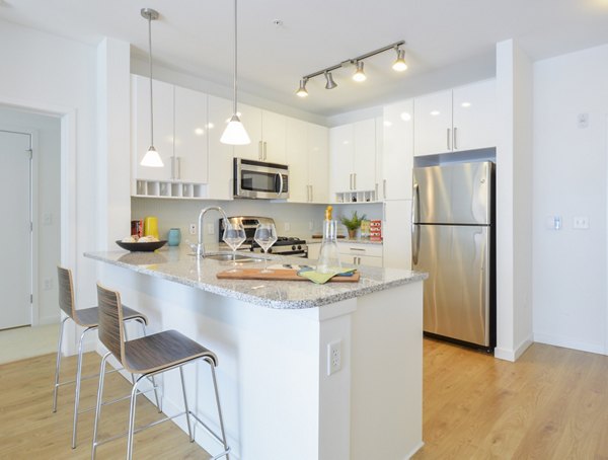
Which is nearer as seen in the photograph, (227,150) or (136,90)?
(136,90)

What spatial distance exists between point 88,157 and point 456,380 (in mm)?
3437

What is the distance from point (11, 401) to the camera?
2.35 m

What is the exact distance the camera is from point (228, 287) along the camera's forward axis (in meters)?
1.40

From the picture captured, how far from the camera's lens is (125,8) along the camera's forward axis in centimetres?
255

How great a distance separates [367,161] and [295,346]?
3.50 m

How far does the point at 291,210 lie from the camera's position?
490 cm

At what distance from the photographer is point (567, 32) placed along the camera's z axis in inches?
113

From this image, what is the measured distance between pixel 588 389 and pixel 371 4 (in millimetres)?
3009

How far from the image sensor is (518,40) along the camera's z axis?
2.99 metres

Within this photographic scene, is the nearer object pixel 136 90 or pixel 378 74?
pixel 136 90

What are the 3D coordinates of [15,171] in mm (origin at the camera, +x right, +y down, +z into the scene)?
(-2949, -596, 3768)

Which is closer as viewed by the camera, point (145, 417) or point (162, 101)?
point (145, 417)

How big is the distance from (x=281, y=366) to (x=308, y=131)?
3.69 meters

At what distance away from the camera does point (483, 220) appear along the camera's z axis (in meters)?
3.17

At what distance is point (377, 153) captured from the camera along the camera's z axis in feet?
14.5

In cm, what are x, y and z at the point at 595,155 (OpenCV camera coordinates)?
(250, -64, 316)

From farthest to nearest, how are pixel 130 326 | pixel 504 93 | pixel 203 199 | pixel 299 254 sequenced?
pixel 299 254
pixel 203 199
pixel 504 93
pixel 130 326

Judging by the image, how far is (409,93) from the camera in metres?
4.26

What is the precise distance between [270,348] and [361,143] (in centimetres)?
356

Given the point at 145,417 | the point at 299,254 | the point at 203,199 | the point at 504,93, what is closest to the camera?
the point at 145,417

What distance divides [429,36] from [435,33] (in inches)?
2.3

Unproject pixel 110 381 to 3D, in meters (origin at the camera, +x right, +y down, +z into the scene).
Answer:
(-1.38, 1.08, 2.63)
